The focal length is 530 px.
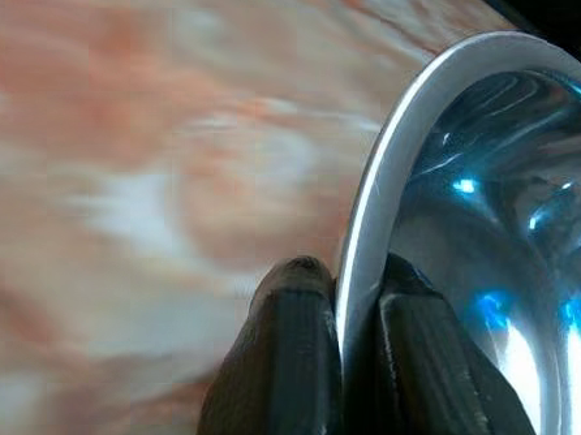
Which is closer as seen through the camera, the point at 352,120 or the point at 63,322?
the point at 63,322

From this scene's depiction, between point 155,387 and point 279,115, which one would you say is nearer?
point 155,387

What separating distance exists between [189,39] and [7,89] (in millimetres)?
111

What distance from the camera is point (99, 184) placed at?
190 millimetres

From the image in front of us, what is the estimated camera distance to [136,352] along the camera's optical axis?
15.6 centimetres

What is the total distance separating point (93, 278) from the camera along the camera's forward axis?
0.540 ft

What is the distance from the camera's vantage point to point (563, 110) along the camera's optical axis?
0.478 ft

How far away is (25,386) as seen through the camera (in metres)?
0.134

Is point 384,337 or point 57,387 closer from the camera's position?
point 384,337

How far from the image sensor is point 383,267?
0.266 feet

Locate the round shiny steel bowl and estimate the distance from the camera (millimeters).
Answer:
(493, 223), 165 millimeters

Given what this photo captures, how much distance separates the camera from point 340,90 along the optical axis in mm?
340

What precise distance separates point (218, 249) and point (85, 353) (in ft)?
0.215

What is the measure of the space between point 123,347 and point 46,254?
0.122 feet

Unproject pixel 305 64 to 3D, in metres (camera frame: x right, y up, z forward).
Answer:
(0.010, 0.097, 0.339)

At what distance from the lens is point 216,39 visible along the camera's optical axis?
300 mm

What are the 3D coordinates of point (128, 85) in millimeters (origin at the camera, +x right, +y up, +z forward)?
(-70, 57, 234)

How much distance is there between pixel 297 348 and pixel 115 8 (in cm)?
25.2
